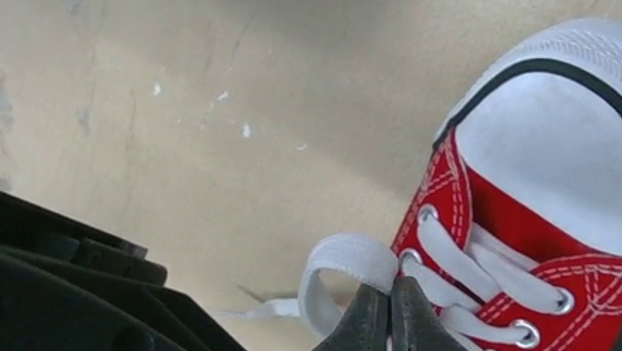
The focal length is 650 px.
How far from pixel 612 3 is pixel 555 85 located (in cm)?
5.1

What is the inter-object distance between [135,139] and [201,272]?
0.282 feet

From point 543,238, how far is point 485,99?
0.043 meters

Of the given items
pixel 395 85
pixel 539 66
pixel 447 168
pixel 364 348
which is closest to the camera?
pixel 364 348

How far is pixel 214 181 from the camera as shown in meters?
0.349

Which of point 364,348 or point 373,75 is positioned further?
point 373,75

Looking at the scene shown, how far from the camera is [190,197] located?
36.8cm

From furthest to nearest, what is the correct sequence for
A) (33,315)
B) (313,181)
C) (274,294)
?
(274,294)
(313,181)
(33,315)

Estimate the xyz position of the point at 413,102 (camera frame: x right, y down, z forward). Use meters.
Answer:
(0.040, -0.028, 0.251)

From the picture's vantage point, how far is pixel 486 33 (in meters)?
0.224

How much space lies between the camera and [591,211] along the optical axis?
6.49 inches

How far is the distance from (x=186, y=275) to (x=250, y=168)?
0.099 m

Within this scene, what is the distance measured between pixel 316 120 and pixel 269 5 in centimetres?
5.4

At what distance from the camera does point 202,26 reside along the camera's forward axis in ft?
1.078

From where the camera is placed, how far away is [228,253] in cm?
35.7

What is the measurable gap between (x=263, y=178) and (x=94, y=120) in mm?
148

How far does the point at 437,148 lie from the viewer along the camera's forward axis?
0.673 feet

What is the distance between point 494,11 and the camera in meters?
0.220

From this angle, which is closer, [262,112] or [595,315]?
[595,315]

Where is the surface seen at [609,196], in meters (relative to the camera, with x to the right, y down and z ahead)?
(0.078, 0.005, 0.161)

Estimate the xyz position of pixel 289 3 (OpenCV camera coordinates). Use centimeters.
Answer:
(-0.8, -7.3, 28.6)

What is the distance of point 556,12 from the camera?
205 mm

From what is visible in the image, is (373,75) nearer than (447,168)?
No
